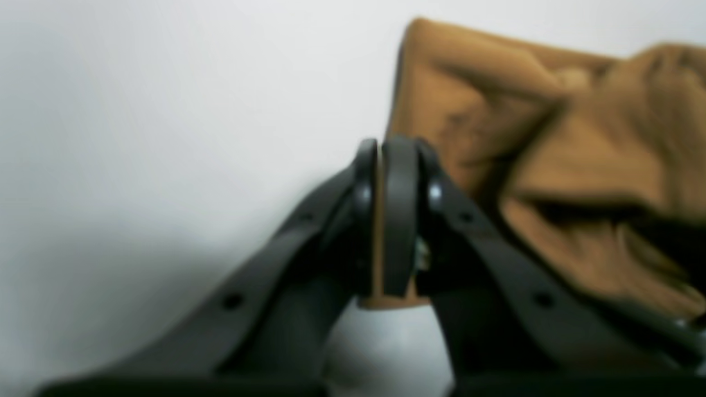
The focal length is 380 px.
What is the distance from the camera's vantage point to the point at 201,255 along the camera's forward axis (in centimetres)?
15.6

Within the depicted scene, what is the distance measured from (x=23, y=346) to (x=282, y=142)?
0.121m

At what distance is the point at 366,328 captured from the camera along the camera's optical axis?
195 mm

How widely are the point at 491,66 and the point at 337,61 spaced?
0.191ft

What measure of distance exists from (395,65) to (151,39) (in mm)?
83

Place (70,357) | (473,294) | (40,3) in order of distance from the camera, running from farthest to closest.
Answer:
1. (70,357)
2. (40,3)
3. (473,294)

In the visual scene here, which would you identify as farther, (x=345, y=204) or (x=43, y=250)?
(x=43, y=250)

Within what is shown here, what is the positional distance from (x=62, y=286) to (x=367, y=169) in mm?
125

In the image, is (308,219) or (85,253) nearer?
(308,219)

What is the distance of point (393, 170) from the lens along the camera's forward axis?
98 mm

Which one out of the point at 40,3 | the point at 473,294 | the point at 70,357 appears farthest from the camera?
the point at 70,357

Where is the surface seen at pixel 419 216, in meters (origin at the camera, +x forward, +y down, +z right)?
(0.098, 0.005, 0.018)

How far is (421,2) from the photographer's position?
140mm

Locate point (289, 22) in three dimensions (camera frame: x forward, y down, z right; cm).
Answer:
(13.2, -6.1, -2.2)

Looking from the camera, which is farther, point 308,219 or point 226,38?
point 226,38

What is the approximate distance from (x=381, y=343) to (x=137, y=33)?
0.173 m

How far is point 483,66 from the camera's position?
0.137m

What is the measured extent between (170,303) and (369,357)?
10.2 cm

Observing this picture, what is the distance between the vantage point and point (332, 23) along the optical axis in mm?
135

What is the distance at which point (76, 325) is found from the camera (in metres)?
0.154

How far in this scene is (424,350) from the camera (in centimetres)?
21.6

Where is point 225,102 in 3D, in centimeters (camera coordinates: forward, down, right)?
(13.6, -3.4, -4.4)

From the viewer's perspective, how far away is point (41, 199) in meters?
0.135
